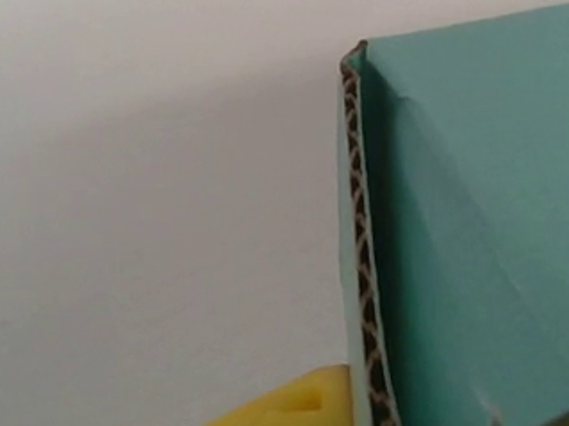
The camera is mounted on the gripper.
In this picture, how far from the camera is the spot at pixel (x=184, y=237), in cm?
About 16.3 cm.
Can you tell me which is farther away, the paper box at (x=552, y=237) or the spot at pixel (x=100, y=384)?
The spot at pixel (x=100, y=384).
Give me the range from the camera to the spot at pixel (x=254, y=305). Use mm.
About 155 mm.
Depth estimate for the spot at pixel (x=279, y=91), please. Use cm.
About 18.1 cm.
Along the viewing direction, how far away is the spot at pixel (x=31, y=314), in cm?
About 15.6 cm.
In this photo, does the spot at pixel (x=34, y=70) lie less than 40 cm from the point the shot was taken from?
Yes.
